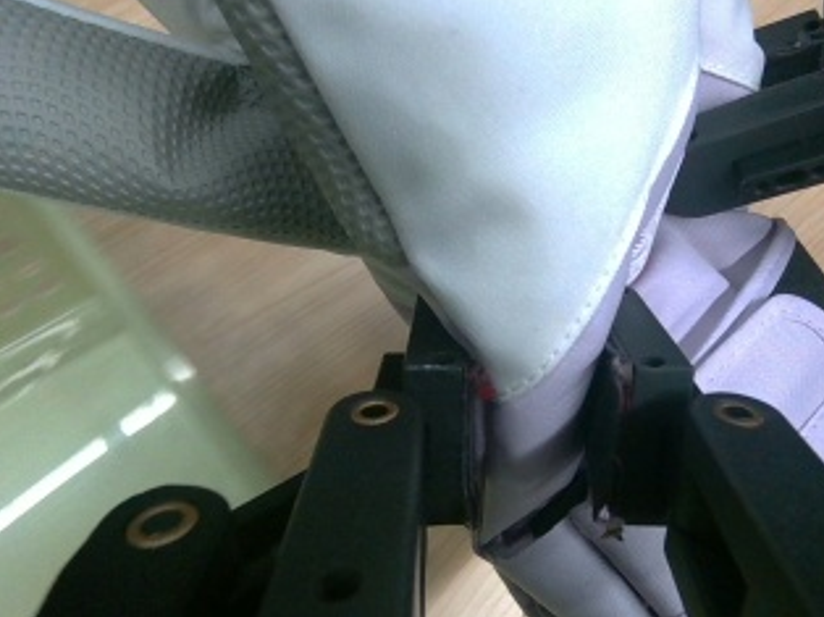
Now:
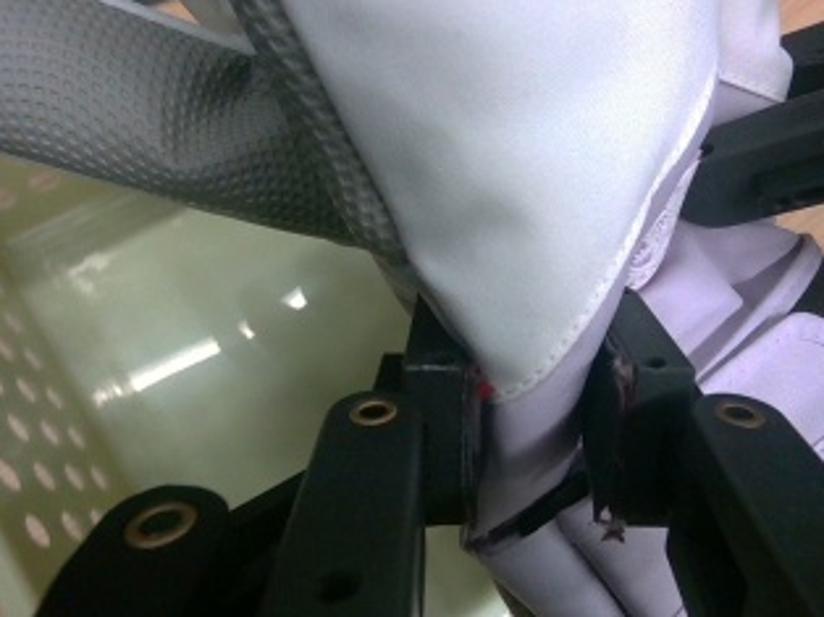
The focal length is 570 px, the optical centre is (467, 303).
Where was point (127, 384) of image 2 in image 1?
out of view
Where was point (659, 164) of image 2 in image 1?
moved
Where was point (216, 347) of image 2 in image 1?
out of view
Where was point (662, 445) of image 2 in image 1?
on the gripper
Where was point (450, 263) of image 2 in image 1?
moved
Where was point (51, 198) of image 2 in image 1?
out of view
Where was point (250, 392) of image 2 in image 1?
out of view
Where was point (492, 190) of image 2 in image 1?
moved
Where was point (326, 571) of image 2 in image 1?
on the gripper
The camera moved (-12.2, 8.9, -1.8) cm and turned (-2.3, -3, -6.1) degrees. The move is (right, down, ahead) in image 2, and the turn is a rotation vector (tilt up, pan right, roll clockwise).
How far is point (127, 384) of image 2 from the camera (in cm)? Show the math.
Same point in image 1: out of view, so can't triangulate
Depth by eye: about 20.3 cm
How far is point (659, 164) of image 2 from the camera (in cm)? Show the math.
Same point in image 1: it moved, so can't triangulate
Depth by eye: about 7.6 cm
